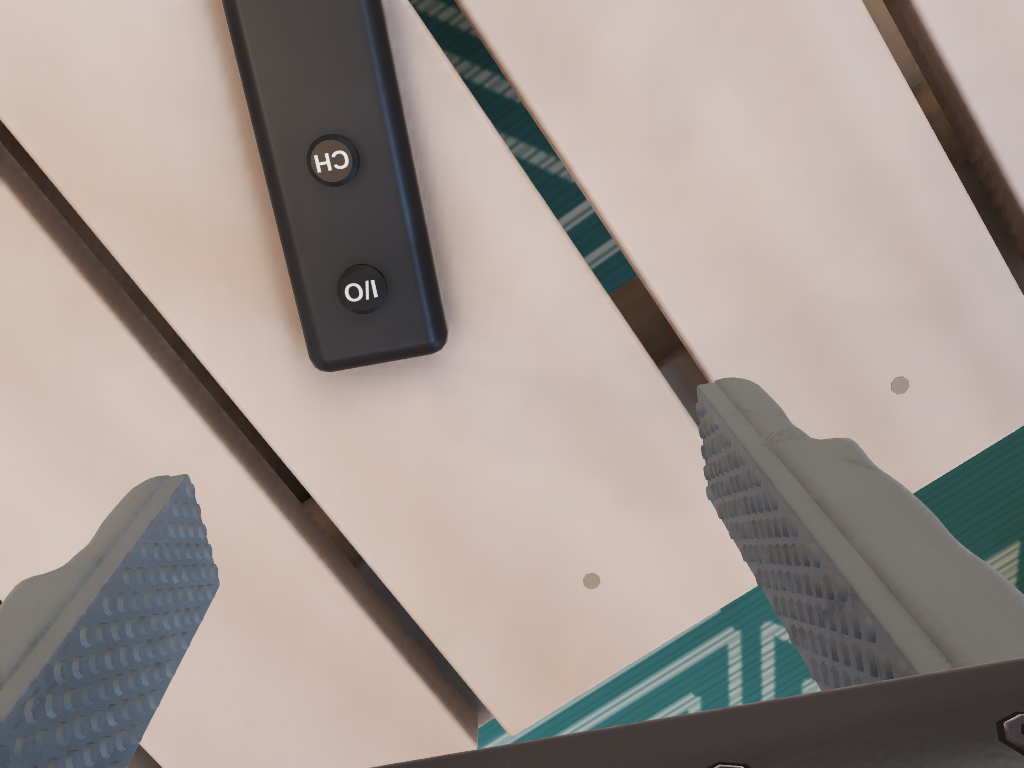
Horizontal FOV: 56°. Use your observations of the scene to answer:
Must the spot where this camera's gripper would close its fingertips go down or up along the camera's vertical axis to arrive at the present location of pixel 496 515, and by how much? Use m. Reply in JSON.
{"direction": "down", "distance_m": 0.023}

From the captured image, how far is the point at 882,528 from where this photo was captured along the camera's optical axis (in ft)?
0.379

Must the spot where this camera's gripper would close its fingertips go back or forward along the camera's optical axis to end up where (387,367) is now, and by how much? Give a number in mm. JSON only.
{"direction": "forward", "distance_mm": 114}

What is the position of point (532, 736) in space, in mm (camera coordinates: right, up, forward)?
(14, -248, 683)

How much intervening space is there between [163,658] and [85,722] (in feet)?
0.096

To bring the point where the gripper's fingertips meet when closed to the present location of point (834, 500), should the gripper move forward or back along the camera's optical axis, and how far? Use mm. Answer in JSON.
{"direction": "back", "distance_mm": 60}

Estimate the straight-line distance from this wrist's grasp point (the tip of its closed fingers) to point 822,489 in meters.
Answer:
0.077

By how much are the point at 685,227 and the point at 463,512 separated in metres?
0.113

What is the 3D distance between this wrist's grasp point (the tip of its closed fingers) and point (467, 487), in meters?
0.127

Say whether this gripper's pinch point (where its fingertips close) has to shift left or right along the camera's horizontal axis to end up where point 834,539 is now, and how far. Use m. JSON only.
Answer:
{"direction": "right", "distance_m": 0.050}

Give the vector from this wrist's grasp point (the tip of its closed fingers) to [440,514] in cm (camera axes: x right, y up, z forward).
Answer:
(-1.2, -2.3, 12.9)

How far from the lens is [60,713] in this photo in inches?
4.80

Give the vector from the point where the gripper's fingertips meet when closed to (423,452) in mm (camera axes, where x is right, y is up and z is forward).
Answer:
(-17, -2, 123)

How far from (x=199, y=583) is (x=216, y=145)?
0.149m

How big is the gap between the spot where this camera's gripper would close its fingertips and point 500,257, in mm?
120

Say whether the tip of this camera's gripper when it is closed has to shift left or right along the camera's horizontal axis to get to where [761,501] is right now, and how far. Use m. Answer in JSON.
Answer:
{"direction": "right", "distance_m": 0.047}

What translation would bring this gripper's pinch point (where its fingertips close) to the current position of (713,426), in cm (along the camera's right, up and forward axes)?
(4.6, 1.2, -1.8)

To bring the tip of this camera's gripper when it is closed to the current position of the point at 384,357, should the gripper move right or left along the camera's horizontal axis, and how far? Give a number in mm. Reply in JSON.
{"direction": "left", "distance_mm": 26}

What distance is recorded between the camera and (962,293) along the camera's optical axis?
29.8cm

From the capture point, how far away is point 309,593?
1.049ft
